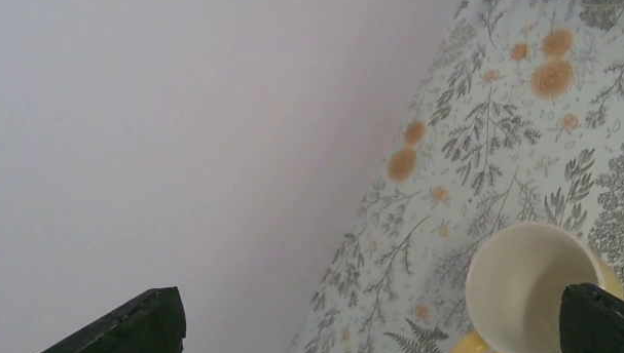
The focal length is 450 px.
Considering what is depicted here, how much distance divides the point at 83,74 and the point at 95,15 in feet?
0.145

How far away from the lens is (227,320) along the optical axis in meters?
0.480

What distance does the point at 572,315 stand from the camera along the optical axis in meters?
0.085

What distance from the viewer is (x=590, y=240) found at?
1.058ft

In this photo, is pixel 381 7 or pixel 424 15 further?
pixel 424 15

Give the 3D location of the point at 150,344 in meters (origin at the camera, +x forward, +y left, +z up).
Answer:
(0.088, 0.030, -0.031)

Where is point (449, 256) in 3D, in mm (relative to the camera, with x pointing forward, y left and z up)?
(412, -130, -75)

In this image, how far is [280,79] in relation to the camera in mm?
432

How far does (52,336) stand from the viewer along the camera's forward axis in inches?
15.51

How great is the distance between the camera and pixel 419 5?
49.4cm

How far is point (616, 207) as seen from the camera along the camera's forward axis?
0.316m

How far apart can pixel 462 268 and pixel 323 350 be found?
0.183 m

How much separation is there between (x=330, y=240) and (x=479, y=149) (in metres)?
0.199

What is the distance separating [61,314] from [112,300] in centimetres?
3.8

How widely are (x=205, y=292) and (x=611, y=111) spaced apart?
0.407 m

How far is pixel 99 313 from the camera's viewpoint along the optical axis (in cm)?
40.9

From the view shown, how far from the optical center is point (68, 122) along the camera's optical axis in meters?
0.353

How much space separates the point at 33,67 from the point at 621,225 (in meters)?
0.443

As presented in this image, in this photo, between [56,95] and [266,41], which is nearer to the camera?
[56,95]

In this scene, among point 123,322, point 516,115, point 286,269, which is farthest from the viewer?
point 286,269

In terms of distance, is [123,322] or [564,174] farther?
[564,174]

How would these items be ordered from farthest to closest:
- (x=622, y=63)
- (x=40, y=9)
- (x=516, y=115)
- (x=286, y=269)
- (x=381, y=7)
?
1. (x=286, y=269)
2. (x=381, y=7)
3. (x=516, y=115)
4. (x=622, y=63)
5. (x=40, y=9)

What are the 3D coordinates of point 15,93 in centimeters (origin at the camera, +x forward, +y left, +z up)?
(33.2, 20.7, 5.9)
